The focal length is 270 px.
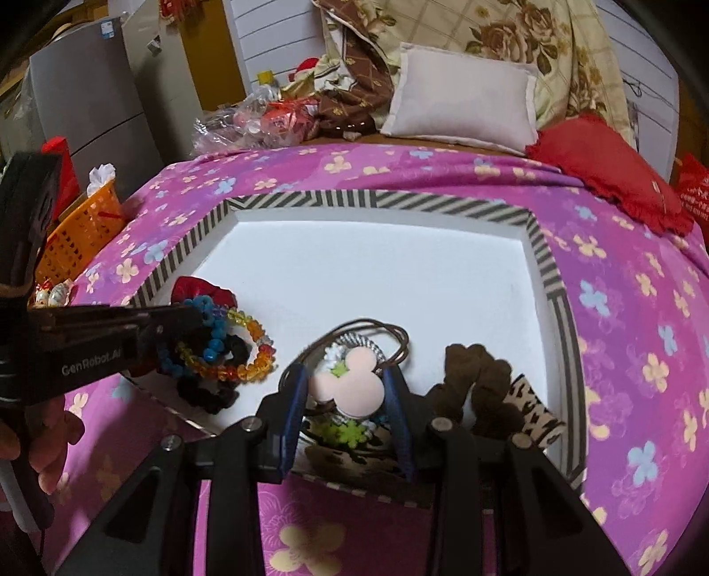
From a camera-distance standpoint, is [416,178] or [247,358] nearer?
[247,358]

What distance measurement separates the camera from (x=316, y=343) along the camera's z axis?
0.161 meters

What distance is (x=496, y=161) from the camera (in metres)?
0.330

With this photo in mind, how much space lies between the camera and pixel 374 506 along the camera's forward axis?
0.106 m

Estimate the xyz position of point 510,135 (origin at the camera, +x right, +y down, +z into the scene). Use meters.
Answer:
(0.396, -0.394, 0.454)

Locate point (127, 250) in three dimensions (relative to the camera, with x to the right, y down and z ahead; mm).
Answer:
(-381, -94, 364)

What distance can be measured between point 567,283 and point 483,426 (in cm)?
17.0

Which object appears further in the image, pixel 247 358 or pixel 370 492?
pixel 247 358

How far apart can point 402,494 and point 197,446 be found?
0.261 feet

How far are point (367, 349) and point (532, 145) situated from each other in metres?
0.641

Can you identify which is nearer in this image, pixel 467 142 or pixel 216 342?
pixel 216 342

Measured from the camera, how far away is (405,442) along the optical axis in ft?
0.245

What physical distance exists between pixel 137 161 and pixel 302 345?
1443mm

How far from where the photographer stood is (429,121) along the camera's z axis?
53.6 centimetres

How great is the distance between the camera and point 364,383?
0.393 ft

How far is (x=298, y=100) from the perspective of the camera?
0.685 m

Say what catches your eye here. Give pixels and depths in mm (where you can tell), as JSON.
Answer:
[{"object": "leopard-print band", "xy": [536, 408]}, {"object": "white pillow", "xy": [461, 101], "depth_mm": 485}, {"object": "red cushion", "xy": [607, 168]}, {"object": "striped hair tie", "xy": [367, 343]}, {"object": "orange basket", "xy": [80, 234]}, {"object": "pink mouse-ear hair clip", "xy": [348, 377], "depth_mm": 122}]

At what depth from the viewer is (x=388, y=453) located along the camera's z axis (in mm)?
106
